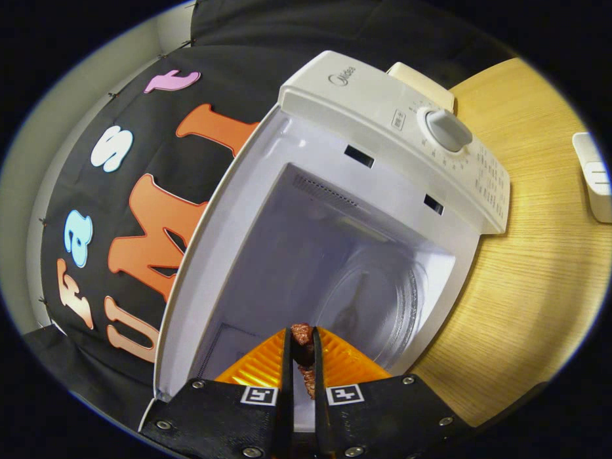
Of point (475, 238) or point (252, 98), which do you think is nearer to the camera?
point (475, 238)

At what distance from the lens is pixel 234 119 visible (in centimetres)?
62.3

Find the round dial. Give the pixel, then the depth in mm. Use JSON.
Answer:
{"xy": [447, 129], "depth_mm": 121}

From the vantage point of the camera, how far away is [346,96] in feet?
0.38

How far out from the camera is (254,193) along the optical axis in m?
0.13

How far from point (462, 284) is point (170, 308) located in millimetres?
267

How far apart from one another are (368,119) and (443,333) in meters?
0.25

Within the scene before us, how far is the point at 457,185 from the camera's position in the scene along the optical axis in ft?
0.44

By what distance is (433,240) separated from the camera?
0.16 m

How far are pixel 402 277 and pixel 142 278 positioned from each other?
0.72 meters

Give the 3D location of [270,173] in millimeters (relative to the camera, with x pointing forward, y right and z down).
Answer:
(131, -23, -42)

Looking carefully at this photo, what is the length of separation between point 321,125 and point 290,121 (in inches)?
0.91

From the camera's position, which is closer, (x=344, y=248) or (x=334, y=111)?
(x=334, y=111)

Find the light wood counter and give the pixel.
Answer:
(534, 291)

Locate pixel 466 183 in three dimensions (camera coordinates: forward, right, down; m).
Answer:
(0.134, 0.134, -0.045)

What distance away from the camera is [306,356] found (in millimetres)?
109

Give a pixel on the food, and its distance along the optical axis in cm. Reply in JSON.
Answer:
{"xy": [303, 350], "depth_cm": 11.3}

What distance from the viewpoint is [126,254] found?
1.669 ft

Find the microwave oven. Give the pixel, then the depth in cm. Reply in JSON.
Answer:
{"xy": [402, 127], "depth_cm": 12.3}

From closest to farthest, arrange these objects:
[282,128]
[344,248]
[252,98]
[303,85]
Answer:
1. [303,85]
2. [282,128]
3. [344,248]
4. [252,98]

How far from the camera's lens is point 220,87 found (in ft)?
2.03
